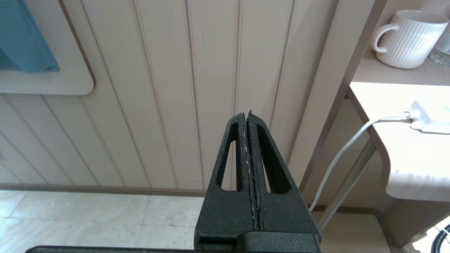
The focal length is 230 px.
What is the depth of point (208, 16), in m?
0.509
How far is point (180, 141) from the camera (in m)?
0.767
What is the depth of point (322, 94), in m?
0.513
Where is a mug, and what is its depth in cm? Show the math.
Position in the image: (408, 37)
Endpoints: (389, 23), (430, 51)
Apparent size = √((430 − 389)² + (51 − 23)²) = 50 px
Real size ≈ 9.8 cm
Depth = focal length × real size / apparent size = 230 × 9.8 / 50 = 45.1 cm
